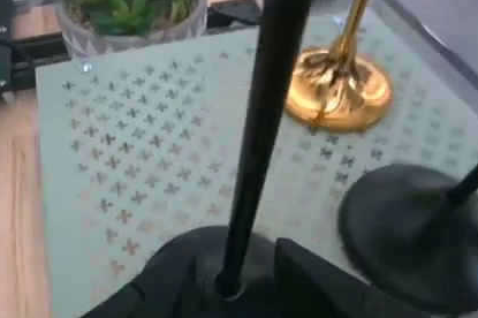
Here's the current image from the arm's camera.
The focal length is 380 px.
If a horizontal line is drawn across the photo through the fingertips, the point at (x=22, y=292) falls below it.
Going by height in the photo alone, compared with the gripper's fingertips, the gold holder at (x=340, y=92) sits higher.
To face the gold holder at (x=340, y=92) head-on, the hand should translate 0.062 m to the right and 0.034 m up.
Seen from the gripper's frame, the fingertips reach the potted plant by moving 0.073 m to the left, 0.080 m up and 0.221 m forward.
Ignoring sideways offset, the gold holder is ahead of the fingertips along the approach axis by 0.105 m.
